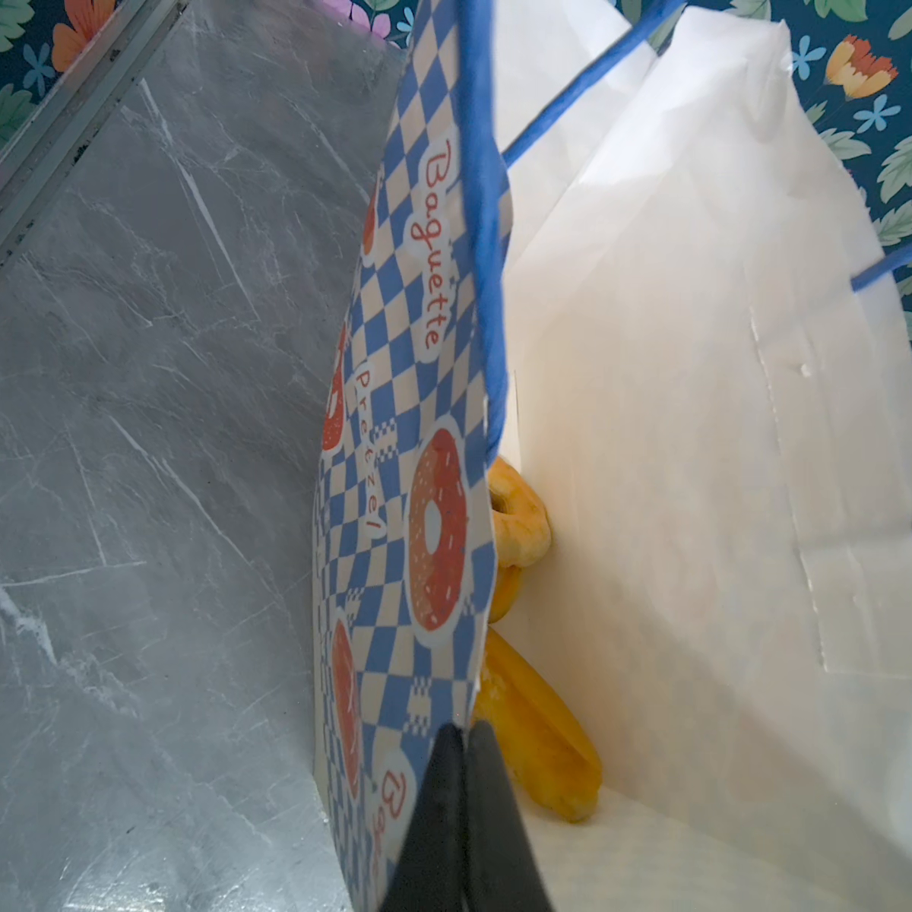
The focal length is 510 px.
How should I move — left/right, up/down — so the gripper aims at the paper bag near column 759, row 444, in m? Number only. Use signs: + is left and up. -0.110, 0.007
distance left right from fingers to the smooth yellow-orange bread near column 521, row 520, in m? Number only. Positive means left. -0.032
How far forward must the end effector still travel before its fingertips come level with the paper bag near column 759, row 444, in m? Number only. 0.109
How much reach is still needed along the approach axis to get level with the smooth yellow-orange bread near column 521, row 520, in m? Number only. 0.194
